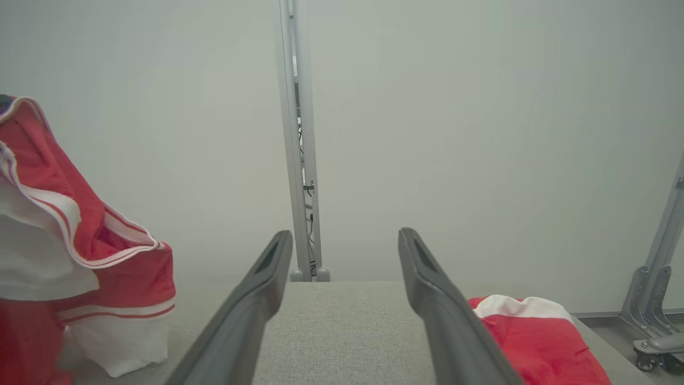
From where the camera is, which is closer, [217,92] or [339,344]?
[339,344]

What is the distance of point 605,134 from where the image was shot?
24.35 inches

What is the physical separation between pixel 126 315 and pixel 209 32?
603 mm

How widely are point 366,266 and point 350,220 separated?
0.14 metres

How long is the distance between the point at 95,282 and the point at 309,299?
0.26m

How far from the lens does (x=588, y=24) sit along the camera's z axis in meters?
0.56

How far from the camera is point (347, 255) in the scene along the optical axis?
29.13 inches

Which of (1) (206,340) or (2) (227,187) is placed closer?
(1) (206,340)

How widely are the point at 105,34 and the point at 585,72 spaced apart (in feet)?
3.69

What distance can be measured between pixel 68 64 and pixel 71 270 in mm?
711

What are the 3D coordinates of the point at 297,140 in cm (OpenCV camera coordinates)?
(-10.8, -13.0, 66.6)

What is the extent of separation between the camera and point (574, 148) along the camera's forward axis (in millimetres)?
632

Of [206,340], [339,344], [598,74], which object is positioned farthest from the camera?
[598,74]

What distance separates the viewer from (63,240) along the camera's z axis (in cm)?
19.2

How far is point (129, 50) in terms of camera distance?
1.986ft

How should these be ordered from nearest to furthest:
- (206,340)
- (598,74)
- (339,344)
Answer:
1. (206,340)
2. (339,344)
3. (598,74)

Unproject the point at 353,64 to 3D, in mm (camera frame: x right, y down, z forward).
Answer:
(30, -295, 612)

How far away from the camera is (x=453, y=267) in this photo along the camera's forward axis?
73.2 cm

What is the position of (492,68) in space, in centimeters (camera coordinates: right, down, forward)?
(34.7, -28.4, 59.7)

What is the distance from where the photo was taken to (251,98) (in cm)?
63.3

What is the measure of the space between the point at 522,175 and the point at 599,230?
0.28m

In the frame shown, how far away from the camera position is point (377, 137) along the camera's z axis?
2.138 ft
